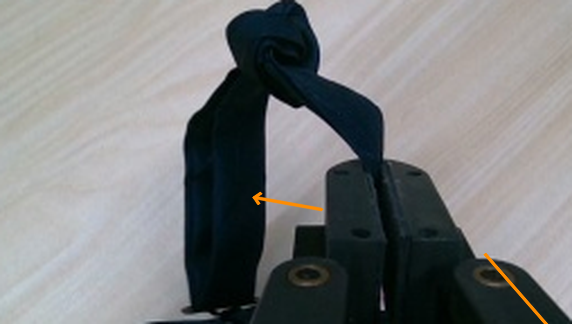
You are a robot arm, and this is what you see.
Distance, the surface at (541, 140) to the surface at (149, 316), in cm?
17.3

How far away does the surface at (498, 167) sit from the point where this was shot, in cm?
19.6

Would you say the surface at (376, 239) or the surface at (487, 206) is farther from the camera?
surface at (487, 206)

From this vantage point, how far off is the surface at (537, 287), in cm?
6.9

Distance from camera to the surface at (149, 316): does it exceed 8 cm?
yep

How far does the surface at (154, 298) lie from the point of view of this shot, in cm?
18.5

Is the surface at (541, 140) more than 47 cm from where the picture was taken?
nope

